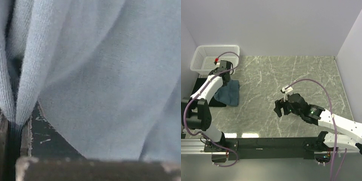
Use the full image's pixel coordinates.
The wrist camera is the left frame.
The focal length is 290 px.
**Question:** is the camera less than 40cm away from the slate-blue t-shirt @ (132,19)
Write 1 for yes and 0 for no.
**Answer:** 1

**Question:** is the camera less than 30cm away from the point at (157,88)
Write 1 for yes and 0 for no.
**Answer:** 1

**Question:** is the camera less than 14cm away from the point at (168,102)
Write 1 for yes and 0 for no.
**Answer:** 0

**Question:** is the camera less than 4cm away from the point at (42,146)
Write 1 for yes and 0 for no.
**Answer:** 0

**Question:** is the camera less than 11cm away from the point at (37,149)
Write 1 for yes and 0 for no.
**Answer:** 1

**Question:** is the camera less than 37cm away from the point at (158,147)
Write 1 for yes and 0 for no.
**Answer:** 1

